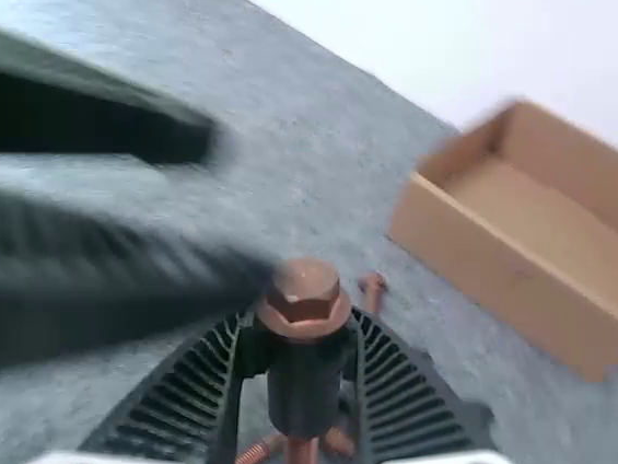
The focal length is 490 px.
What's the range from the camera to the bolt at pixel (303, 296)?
4.2 inches

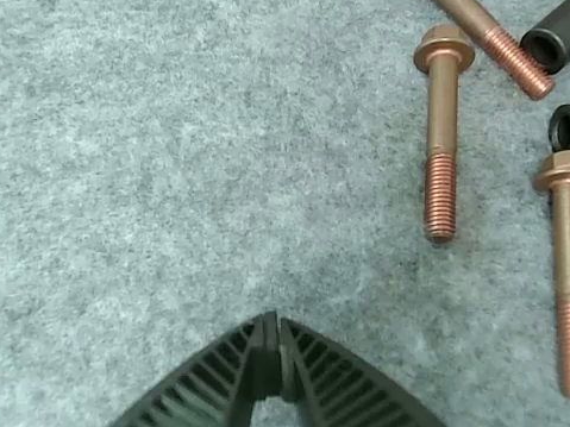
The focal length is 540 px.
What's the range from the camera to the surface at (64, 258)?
6.6 inches

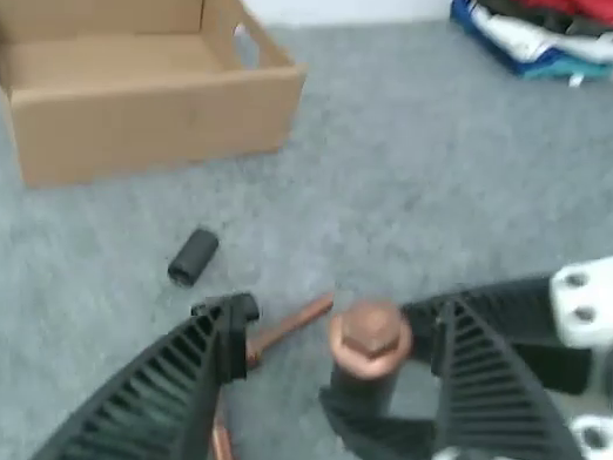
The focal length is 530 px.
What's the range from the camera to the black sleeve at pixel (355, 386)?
5.5 inches

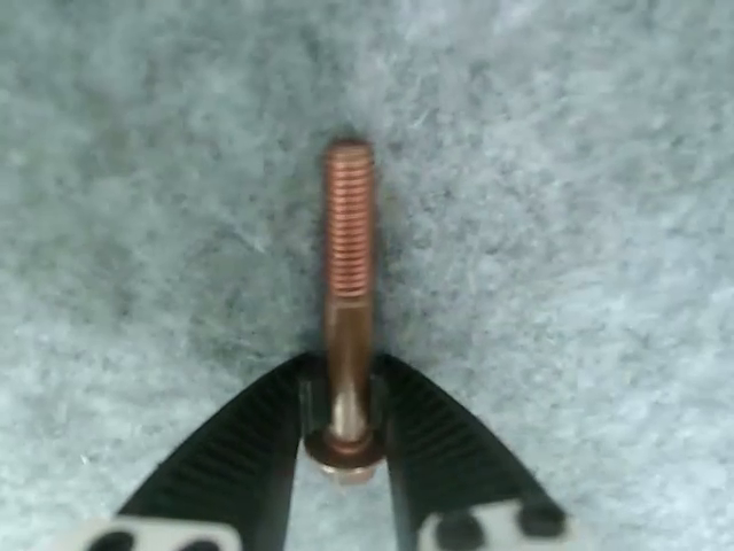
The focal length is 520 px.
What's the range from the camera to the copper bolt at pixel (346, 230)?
3.7 inches

